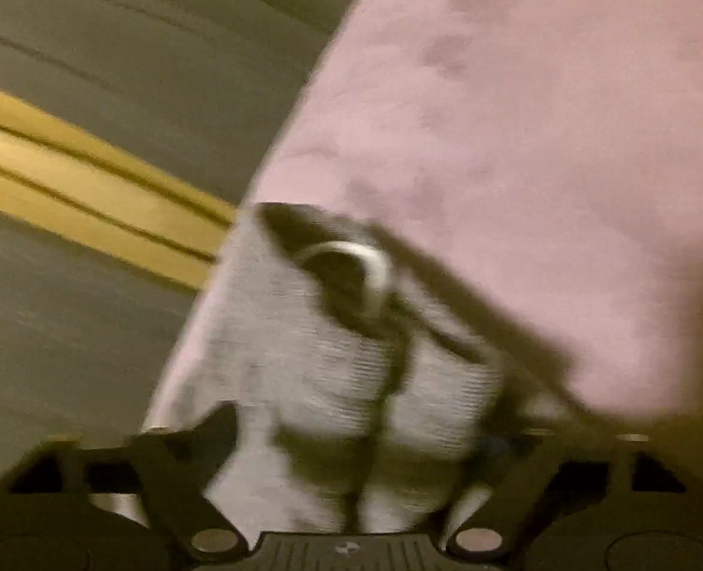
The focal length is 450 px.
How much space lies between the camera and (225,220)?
4.017ft

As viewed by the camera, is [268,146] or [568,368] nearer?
[568,368]

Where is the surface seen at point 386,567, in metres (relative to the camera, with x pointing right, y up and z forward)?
(0.005, -0.037, 0.051)

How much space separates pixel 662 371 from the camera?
0.381 ft

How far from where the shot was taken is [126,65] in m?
0.956

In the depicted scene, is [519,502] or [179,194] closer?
[519,502]

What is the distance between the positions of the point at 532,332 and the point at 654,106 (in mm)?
111

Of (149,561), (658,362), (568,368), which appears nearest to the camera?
(149,561)

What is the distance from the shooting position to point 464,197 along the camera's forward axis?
0.216 meters

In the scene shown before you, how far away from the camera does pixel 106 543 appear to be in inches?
1.94

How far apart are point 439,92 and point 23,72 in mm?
1145

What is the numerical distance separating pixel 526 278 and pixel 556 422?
0.220 feet

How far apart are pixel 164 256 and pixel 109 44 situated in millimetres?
608

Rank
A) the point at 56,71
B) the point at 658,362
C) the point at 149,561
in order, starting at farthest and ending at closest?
the point at 56,71
the point at 658,362
the point at 149,561

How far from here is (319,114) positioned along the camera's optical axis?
0.418m

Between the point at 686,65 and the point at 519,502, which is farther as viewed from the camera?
the point at 686,65

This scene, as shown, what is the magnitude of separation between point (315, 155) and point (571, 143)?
25.0 centimetres

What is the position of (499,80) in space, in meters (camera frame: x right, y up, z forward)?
(0.082, 0.116, 0.223)

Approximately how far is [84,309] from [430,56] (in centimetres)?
117.2

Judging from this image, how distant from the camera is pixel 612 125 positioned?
0.525 ft

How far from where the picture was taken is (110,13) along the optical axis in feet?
2.872

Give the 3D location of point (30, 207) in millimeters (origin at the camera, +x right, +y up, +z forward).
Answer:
(-843, 220, 946)

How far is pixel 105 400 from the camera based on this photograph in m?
1.207
